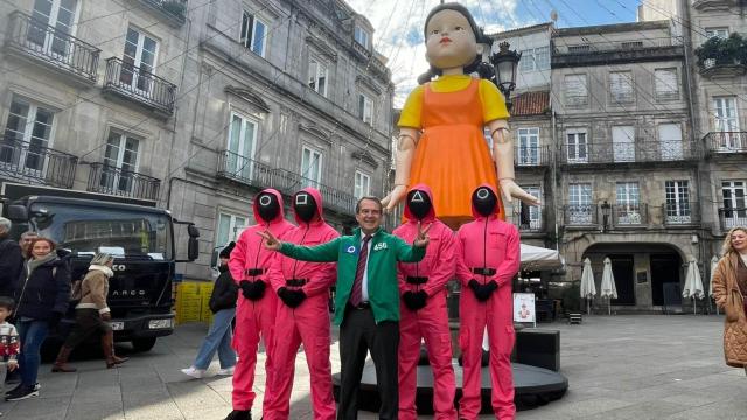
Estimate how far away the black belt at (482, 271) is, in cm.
408.6
